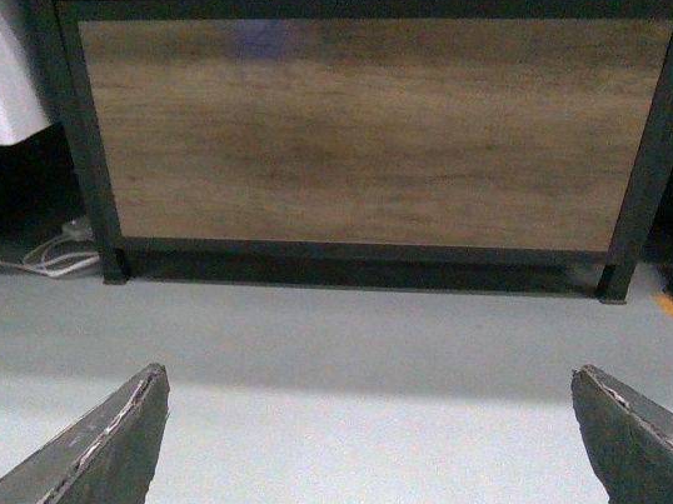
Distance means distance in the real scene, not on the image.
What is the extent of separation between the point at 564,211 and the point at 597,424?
3.061 feet

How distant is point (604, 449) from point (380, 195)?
2.847ft

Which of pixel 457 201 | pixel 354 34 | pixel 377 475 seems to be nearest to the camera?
pixel 377 475

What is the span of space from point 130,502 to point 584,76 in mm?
924

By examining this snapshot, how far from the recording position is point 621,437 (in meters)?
0.085

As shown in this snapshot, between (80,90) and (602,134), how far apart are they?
3.016 ft

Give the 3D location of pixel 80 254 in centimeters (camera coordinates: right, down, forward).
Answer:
(-64.4, 0.6, 123.5)

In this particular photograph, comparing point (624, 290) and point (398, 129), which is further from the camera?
point (624, 290)

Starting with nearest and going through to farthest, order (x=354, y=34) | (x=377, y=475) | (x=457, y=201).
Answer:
1. (x=377, y=475)
2. (x=354, y=34)
3. (x=457, y=201)

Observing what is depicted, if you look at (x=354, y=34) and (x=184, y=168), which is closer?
(x=354, y=34)

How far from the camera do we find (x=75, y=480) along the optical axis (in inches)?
2.66

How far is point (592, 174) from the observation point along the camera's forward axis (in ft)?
2.956

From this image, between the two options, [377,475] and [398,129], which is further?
[398,129]

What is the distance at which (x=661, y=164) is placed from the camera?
2.938 ft

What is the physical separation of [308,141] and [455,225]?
0.323 m

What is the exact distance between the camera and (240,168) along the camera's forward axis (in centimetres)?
93.6

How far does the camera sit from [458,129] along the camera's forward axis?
87.5 centimetres

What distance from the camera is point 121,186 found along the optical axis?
0.976 m

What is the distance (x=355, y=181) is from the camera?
93.5 cm

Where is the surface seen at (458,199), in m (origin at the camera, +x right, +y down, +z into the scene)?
(0.227, -0.097, 0.940)

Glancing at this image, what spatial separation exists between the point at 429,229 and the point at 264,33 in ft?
1.507

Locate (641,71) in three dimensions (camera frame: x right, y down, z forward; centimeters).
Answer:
(49.2, -29.1, 82.0)

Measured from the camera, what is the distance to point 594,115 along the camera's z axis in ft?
2.799
